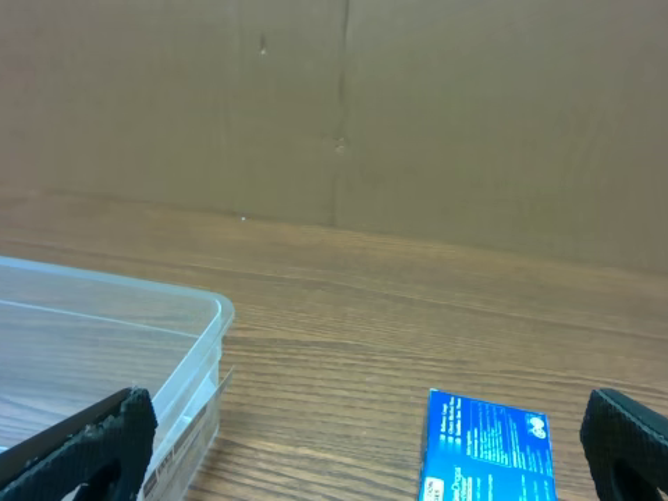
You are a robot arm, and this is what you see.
The estimated depth of the spot at (439, 352) from the camera is 0.406 meters.
In this image, the depth of the spot at (191, 326) is roughly 0.297 meters.
Of the pair the spot at (486, 425) and the spot at (642, 138), the one farther out is the spot at (642, 138).
From the viewpoint of this photo, the spot at (59, 355) is 0.339 meters away.
